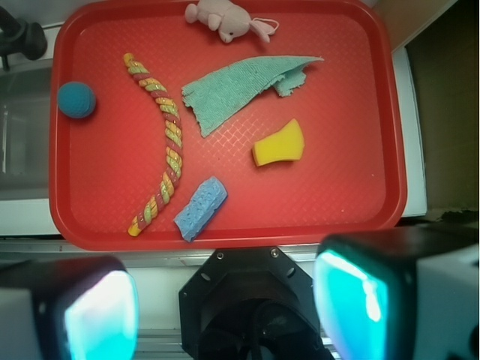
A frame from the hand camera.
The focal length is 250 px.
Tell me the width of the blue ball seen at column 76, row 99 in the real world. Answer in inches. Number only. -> 1.6
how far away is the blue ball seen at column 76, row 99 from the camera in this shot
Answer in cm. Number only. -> 25.7
